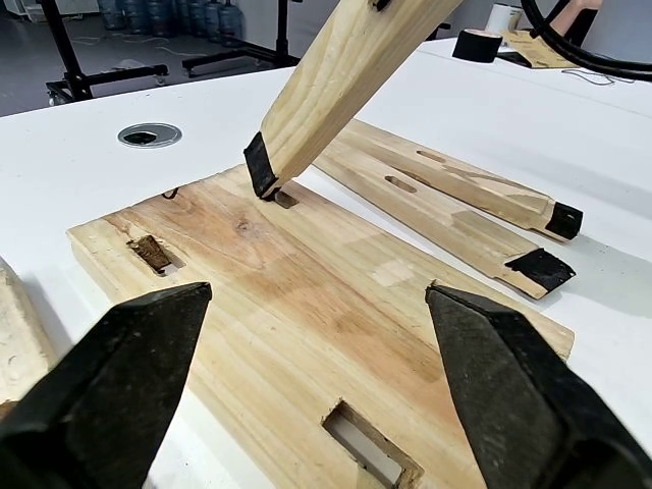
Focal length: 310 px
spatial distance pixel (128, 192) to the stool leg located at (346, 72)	20 cm
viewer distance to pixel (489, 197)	27 cm
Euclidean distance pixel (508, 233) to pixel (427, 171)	10 cm
